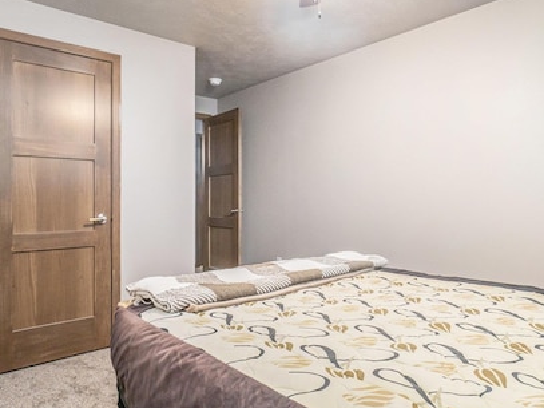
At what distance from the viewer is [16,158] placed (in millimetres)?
2704

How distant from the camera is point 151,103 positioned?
330 cm

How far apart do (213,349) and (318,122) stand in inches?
122

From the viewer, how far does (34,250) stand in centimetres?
278

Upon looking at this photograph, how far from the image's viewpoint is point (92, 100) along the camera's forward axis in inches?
118

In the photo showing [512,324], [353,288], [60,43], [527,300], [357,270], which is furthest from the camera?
[60,43]

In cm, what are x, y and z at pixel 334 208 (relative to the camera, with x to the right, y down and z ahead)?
(63, 4, 382)

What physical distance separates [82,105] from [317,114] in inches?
84.7

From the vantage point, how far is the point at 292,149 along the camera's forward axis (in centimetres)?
426

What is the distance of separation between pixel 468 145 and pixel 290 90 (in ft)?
6.83

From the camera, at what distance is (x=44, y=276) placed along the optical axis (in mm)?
2824

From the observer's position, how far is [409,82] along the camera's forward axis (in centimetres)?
317

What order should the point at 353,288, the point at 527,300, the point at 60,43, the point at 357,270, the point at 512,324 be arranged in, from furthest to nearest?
the point at 60,43 → the point at 357,270 → the point at 353,288 → the point at 527,300 → the point at 512,324

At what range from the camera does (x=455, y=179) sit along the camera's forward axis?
2899mm

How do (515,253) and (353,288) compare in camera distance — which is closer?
(353,288)

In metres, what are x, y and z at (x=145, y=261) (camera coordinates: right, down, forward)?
(-1.04, 0.47, 3.27)

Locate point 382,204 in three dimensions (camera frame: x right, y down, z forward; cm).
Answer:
(99, 0, 340)

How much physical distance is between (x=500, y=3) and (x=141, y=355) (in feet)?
10.0

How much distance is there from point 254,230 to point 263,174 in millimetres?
697

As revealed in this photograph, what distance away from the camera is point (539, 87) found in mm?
2446

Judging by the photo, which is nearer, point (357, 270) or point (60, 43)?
point (357, 270)

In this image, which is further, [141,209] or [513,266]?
[141,209]

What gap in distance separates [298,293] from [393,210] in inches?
67.9
